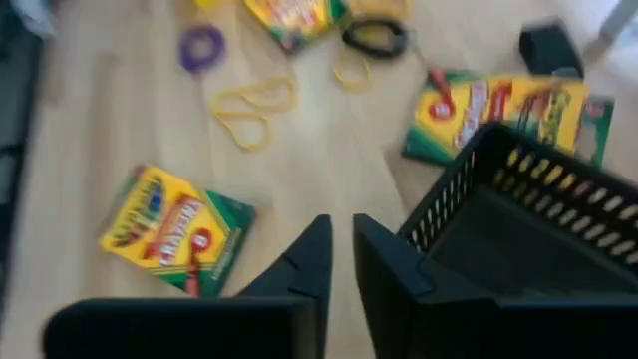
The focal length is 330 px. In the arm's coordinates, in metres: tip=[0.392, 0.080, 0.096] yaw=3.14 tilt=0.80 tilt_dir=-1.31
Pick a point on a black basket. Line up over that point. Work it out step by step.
Black basket: at (516, 278)
Spot straight below the gripper: (378, 274)
Error right in the picture ~ 0.079 m
Error up in the picture ~ -0.006 m
Picture right, in the arm's axes = (cos(yaw), sin(yaw)) = (cos(3.14), sin(3.14)) = (-1.000, 0.002)
Picture up, in the arm's axes = (-sin(yaw), cos(yaw)) = (-0.002, -1.000)
Move = error right * picture right + error up * picture up = 0.079 * (-1.000, 0.002) + (-0.006) * (-0.002, -1.000) = (-0.079, 0.006) m
Goal = tip + move = (0.392, 0.080) + (-0.079, 0.006) = (0.313, 0.086) m
Distance to move = sqrt((-0.079)**2 + 0.006**2) = 0.079 m
Already lined up (within 0.02 m)? 0.079 >= 0.02, so no
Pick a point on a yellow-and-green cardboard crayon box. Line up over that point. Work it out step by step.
Yellow-and-green cardboard crayon box: at (177, 228)
Spot straight below the gripper: (378, 274)
Error right in the picture ~ -0.140 m
Error up in the picture ~ 0.033 m
Picture right, in the arm's axes = (cos(yaw), sin(yaw)) = (cos(3.14), sin(3.14)) = (-1.000, 0.002)
Picture up, in the arm's axes = (-sin(yaw), cos(yaw)) = (-0.002, -1.000)
Move = error right * picture right + error up * picture up = -0.140 * (-1.000, 0.002) + 0.033 * (-0.002, -1.000) = (0.140, -0.033) m
Goal = tip + move = (0.392, 0.080) + (0.140, -0.033) = (0.532, 0.047) m
Distance to move = sqrt(0.140**2 + (-0.033)**2) = 0.144 m
Already lined up (within 0.02 m)? 0.144 >= 0.02, so no
